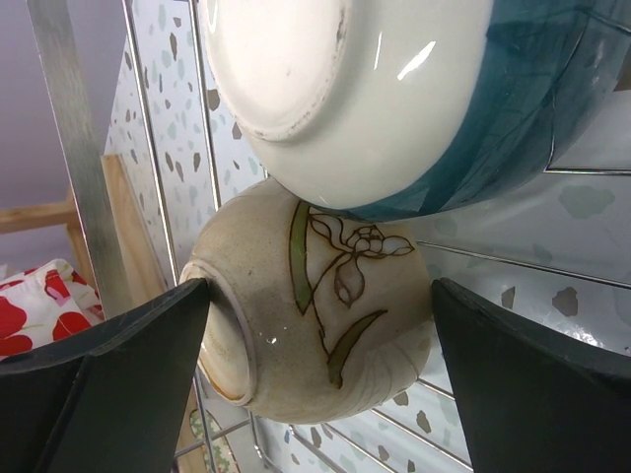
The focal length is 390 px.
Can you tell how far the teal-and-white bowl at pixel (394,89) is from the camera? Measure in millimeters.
Approximately 72 millimeters.
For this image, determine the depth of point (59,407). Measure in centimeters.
Approximately 6.8 centimeters.
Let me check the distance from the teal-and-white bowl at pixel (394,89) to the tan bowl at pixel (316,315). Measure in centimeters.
Approximately 7.8 centimeters.
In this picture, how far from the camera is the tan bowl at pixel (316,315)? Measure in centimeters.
Approximately 12.8 centimeters.
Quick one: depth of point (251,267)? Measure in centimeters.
Approximately 13.1 centimeters.
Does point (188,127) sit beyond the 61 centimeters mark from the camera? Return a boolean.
False
